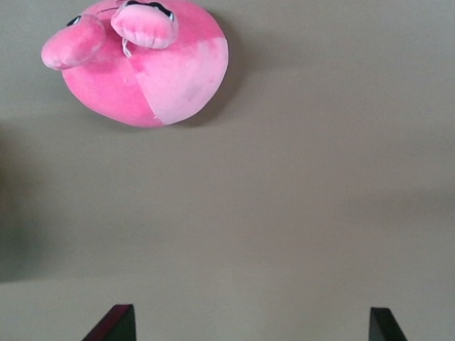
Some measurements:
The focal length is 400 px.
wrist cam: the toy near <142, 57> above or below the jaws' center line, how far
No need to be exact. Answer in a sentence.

Jog 145mm up.

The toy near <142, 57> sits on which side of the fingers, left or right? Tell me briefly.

Left, that's it.

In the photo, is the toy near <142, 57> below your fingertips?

No.

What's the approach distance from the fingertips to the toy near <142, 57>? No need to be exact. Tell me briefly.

About 244mm.

